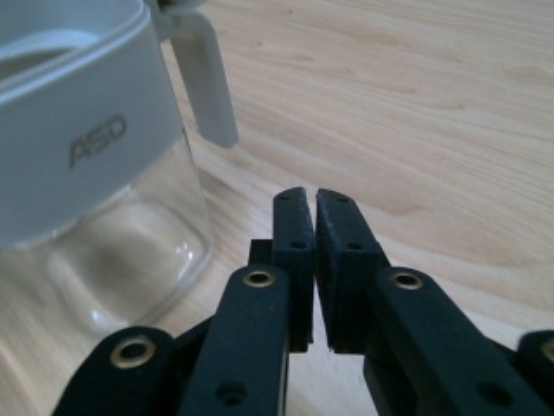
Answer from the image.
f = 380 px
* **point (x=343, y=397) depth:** 5 in
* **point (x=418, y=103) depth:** 10 in
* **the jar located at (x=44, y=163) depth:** 3 in
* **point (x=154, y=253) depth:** 7 in
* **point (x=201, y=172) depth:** 8 in
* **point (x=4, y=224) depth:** 4 in
